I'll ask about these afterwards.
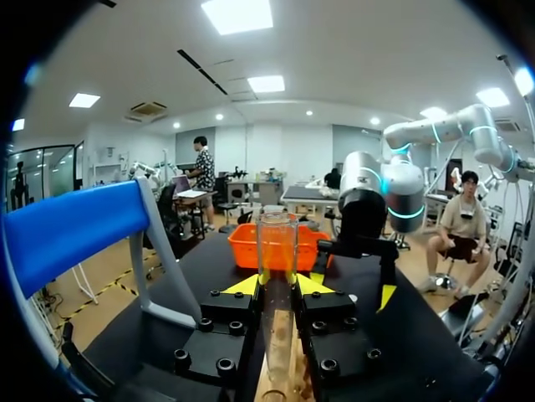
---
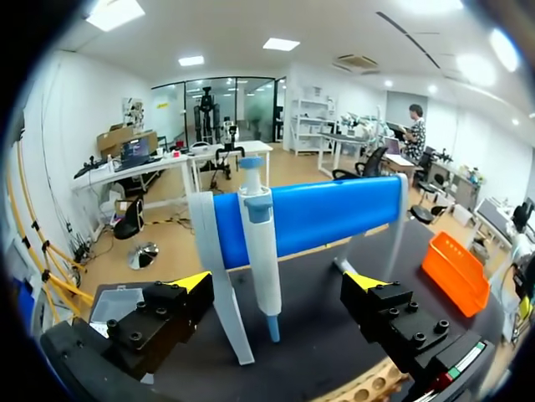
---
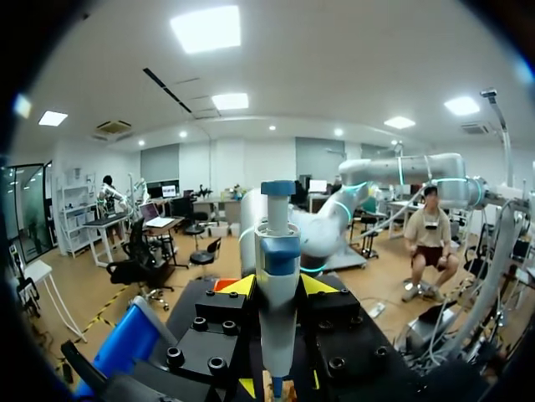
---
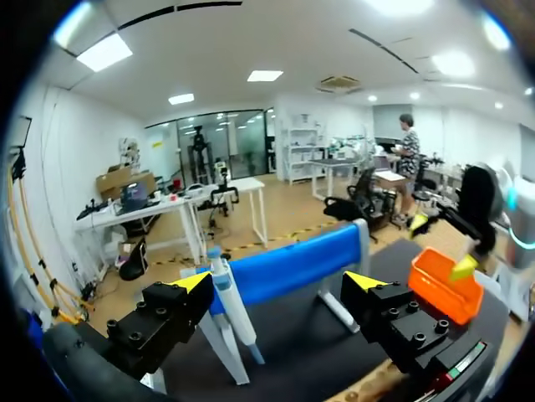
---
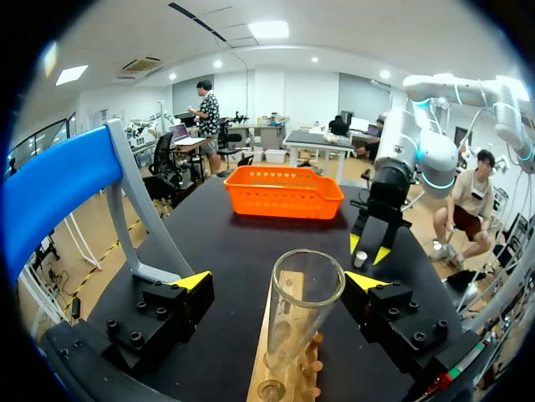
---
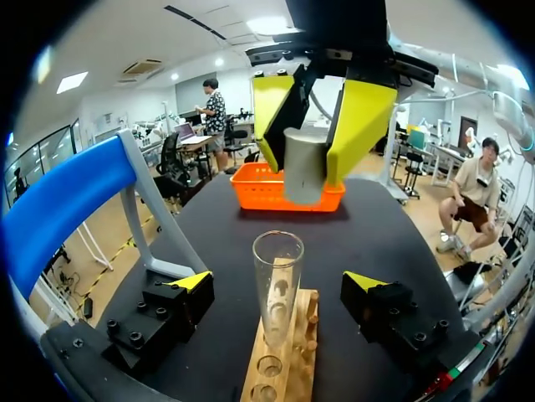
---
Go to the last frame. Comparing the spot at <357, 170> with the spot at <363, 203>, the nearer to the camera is the spot at <363, 203>.
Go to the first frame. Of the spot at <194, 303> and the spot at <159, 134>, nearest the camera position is the spot at <194, 303>.
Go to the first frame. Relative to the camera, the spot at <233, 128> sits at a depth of 5.1 m.
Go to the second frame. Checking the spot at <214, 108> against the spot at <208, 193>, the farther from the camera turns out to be the spot at <214, 108>.
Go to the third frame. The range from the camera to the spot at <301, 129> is 4.4 m.
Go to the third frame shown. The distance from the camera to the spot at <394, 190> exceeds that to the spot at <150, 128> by 1.2 m.
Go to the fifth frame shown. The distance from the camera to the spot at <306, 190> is 0.4 m.
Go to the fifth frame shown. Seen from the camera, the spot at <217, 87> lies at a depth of 4.3 m.
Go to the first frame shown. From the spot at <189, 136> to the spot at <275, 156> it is 3.1 m.
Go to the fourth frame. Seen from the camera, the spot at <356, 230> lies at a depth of 0.3 m.
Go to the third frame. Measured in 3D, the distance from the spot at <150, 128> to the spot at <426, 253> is 5.4 m.
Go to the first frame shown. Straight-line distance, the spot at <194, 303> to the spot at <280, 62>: 2.8 m.
